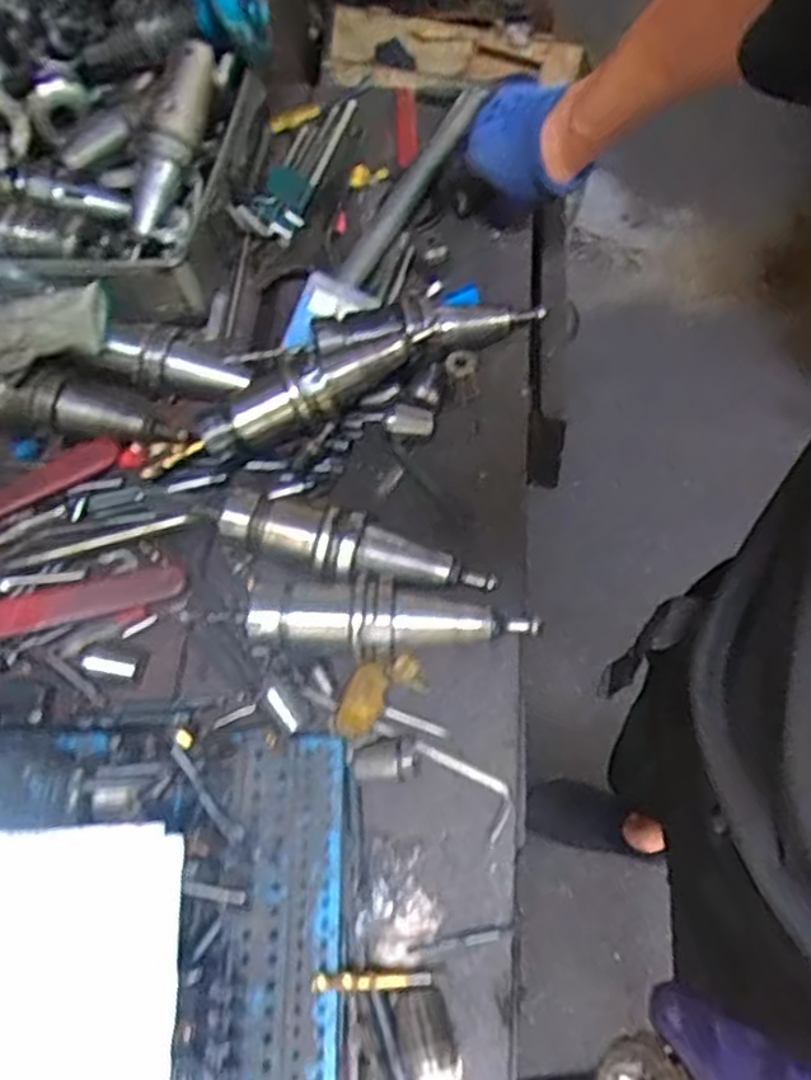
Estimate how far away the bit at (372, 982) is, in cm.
46.6
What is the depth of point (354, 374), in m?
0.617
